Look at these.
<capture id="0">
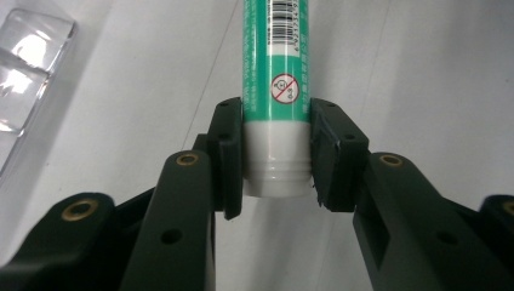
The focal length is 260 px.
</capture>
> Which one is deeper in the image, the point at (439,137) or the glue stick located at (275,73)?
point at (439,137)
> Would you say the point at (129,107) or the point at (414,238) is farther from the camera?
point at (129,107)
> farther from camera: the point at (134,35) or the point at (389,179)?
point at (134,35)
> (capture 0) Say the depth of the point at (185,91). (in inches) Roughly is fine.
6
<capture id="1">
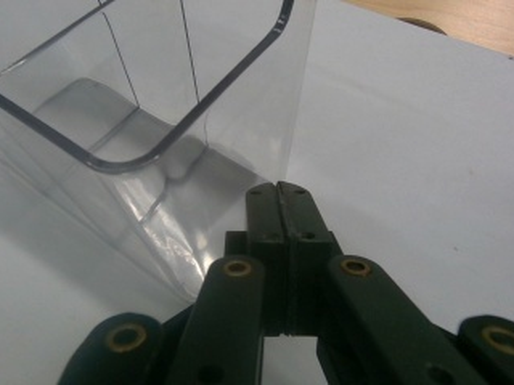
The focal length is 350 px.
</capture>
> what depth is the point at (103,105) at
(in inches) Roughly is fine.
7
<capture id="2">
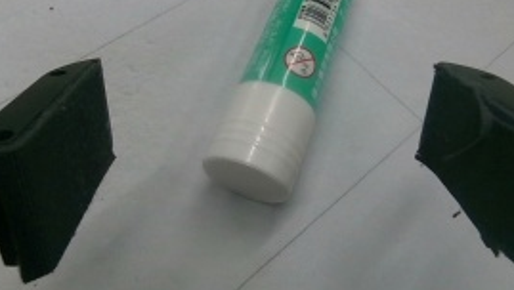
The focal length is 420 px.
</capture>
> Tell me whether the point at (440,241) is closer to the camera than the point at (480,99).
No.
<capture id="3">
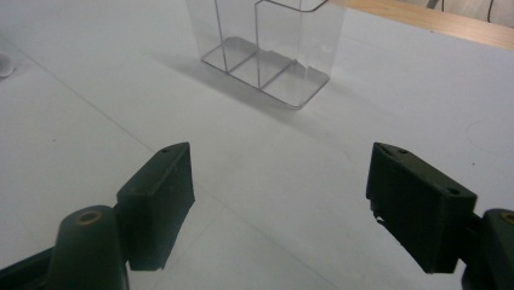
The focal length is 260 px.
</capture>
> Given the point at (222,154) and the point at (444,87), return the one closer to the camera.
point at (222,154)
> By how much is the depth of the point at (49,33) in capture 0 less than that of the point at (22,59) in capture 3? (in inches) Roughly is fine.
5
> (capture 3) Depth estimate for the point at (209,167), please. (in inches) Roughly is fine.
8
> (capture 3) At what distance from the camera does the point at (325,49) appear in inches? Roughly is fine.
9
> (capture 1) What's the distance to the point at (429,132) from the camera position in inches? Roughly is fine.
7
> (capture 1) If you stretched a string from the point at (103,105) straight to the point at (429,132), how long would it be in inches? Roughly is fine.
6
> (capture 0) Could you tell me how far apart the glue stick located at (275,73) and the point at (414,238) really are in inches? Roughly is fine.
2
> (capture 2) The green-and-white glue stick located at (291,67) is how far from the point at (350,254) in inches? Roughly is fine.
2
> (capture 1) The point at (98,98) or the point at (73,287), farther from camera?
point at (98,98)
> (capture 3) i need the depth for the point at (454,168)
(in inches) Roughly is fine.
7
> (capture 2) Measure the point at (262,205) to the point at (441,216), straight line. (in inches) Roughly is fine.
2
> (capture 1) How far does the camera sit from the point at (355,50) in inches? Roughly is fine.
8
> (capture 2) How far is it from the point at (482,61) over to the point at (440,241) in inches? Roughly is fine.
3
